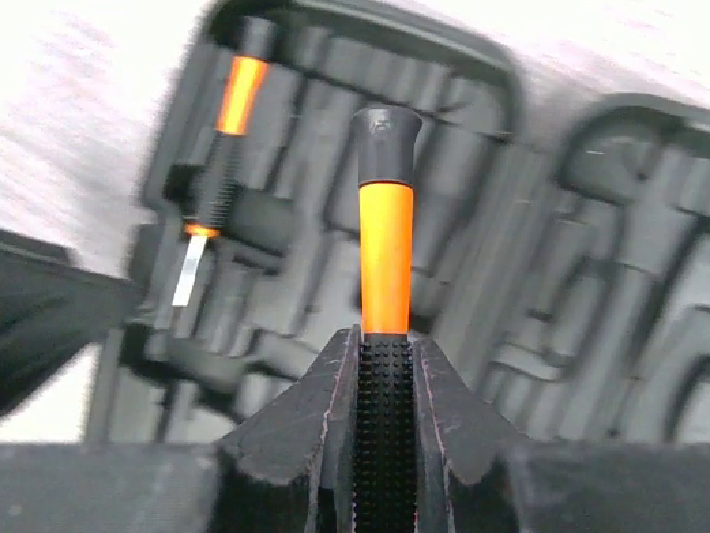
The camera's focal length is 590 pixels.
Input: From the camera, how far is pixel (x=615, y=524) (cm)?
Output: 3.0 centimeters.
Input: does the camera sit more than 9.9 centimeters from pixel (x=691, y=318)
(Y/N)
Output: Y.
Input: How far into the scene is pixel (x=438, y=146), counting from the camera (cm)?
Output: 25.4 centimeters.
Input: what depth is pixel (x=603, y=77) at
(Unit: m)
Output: 0.236 meters.
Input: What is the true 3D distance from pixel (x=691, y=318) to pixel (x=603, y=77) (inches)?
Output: 4.2 inches.
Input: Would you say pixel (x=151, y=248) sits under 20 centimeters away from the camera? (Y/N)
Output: N.
